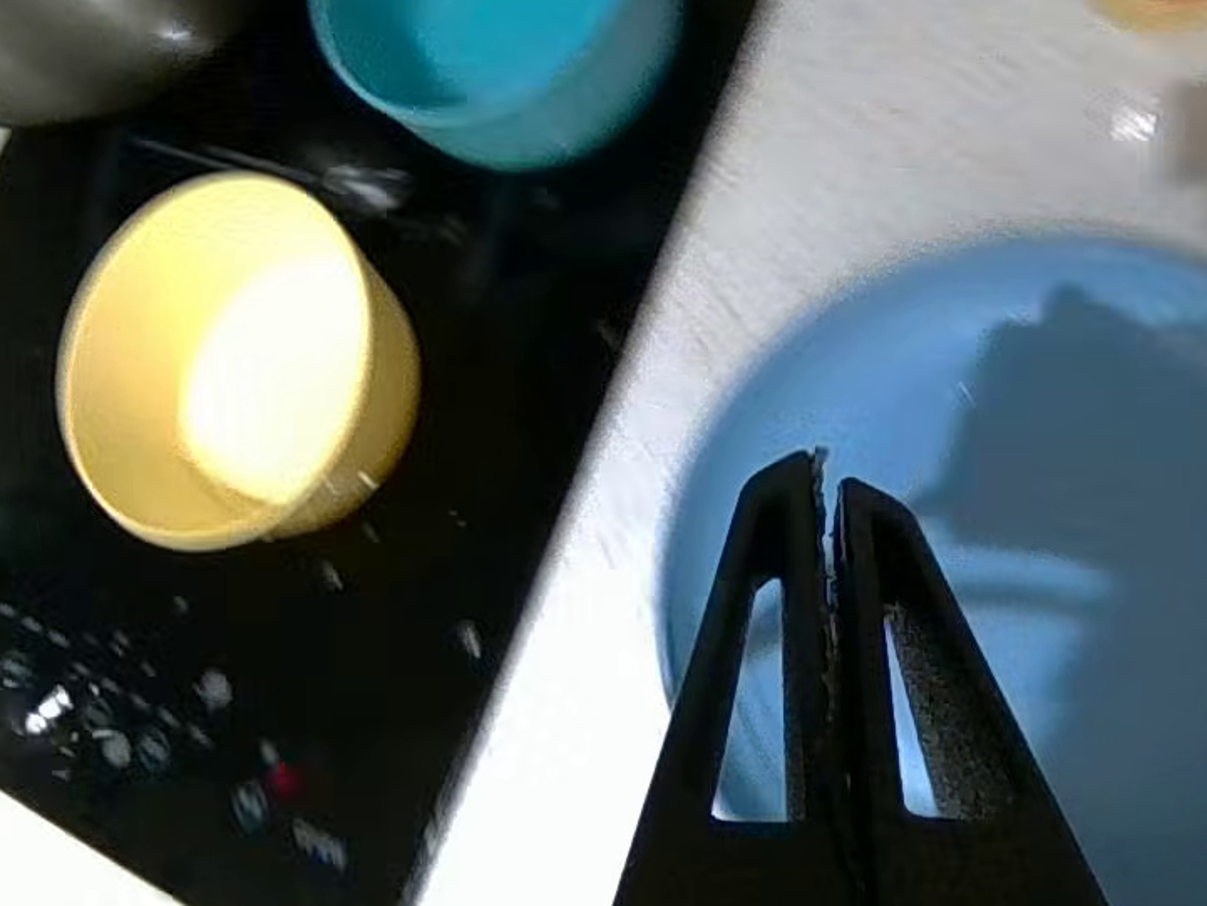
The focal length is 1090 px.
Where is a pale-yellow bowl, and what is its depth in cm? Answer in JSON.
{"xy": [231, 362], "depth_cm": 38.6}
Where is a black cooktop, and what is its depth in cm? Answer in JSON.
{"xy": [191, 715], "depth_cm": 38.0}
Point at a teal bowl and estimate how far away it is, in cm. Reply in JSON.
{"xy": [501, 27], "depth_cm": 37.4}
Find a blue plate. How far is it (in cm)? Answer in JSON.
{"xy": [1145, 597], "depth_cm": 29.8}
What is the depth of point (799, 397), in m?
0.316
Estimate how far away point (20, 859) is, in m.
0.394
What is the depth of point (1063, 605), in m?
0.303
